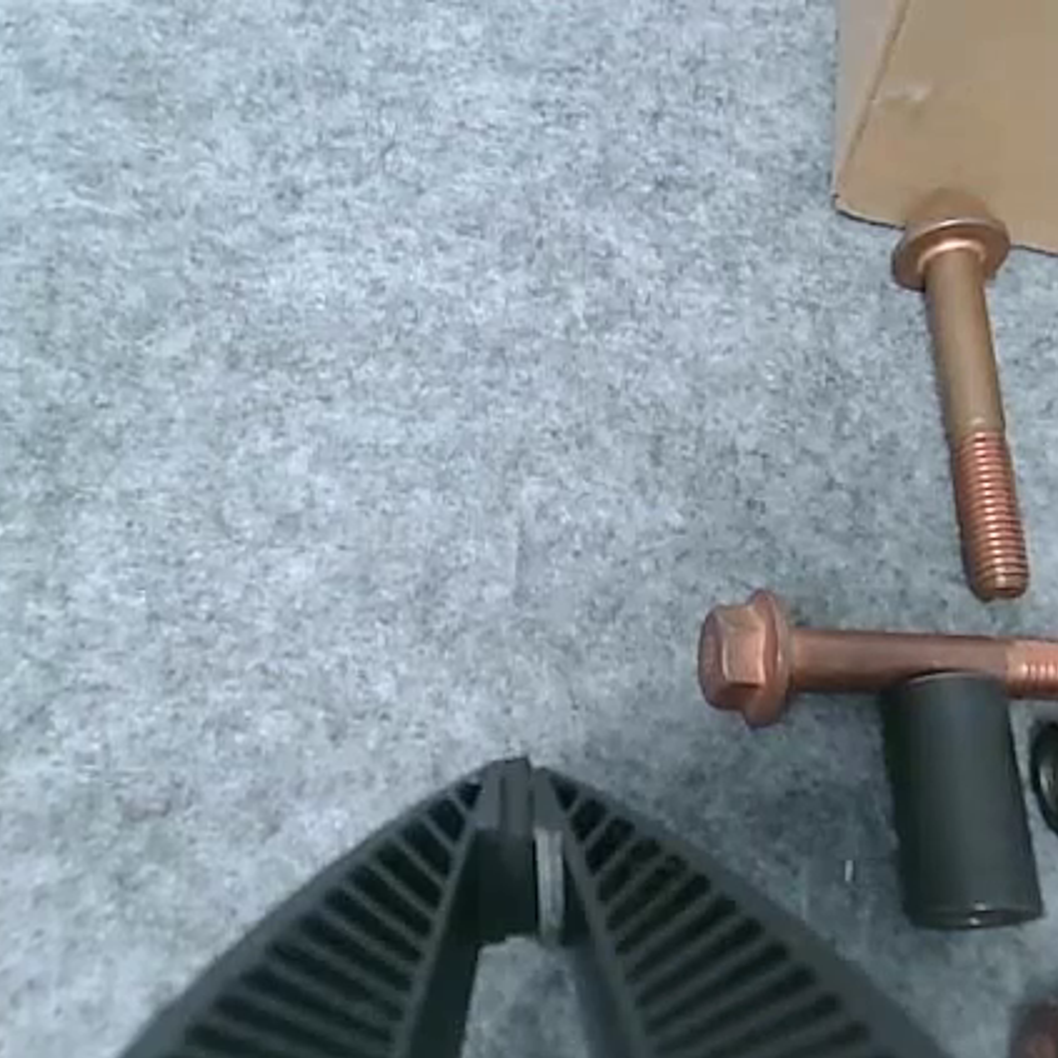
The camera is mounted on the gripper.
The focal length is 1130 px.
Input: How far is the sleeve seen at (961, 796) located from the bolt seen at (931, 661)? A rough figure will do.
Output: 2 centimetres
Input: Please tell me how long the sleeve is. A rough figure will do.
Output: 4 centimetres
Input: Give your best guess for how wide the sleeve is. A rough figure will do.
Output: 2 centimetres
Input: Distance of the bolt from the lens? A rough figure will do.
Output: 17 centimetres
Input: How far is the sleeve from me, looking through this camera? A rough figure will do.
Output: 16 centimetres
